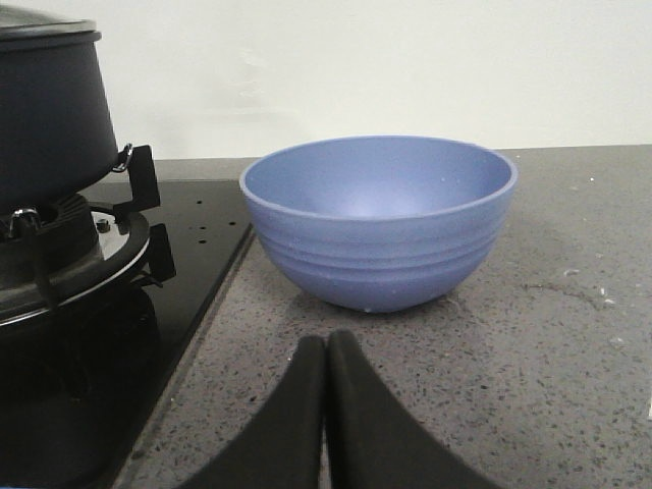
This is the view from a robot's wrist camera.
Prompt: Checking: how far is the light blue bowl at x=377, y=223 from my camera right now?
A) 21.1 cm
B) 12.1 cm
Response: A

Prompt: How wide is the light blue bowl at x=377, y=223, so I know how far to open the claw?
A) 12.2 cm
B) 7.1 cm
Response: A

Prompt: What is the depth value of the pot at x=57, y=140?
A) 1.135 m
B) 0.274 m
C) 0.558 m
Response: B

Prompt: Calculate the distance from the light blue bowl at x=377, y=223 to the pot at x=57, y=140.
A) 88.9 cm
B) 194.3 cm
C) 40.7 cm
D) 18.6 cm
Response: D

